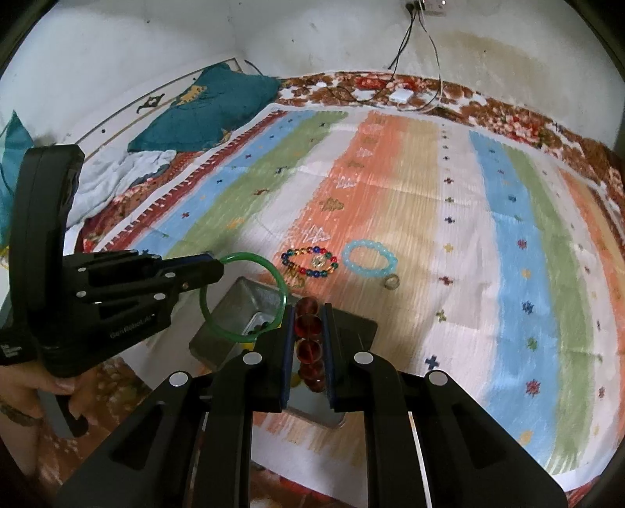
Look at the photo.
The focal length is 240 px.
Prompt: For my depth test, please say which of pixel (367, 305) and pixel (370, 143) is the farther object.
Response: When pixel (367, 305) and pixel (370, 143) are compared by camera distance, the farther is pixel (370, 143).

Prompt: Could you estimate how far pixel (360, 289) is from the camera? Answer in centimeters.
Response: Seen from the camera, pixel (360, 289) lies at a depth of 28.4 centimeters.

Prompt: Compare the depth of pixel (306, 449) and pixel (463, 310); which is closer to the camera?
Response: Between pixel (306, 449) and pixel (463, 310), the one more in the foreground is pixel (306, 449).

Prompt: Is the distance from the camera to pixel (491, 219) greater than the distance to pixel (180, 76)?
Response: no

